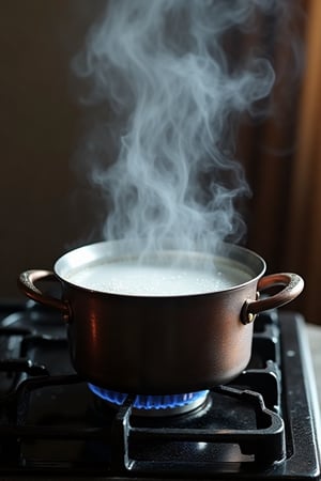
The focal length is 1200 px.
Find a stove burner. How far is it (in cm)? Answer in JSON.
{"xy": [154, 401], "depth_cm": 113.1}
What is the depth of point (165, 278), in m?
1.22
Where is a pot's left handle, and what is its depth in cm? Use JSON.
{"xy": [37, 294], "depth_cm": 112.6}
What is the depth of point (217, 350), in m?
1.09
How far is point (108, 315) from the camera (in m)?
1.07
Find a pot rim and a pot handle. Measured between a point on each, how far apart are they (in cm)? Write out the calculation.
Pot rim: pixel (131, 251), depth: about 126.4 cm
Pot handle: pixel (276, 298), depth: about 109.1 cm
Difference in the image plane: about 14.3 cm
Depth difference = 126.4 - 109.1 = 17.3 cm
Total distance = sqrt(difference in the image plane^2 + depth difference^2) = sqrt(14.3^2 + 17.3^2) = 22.4 cm
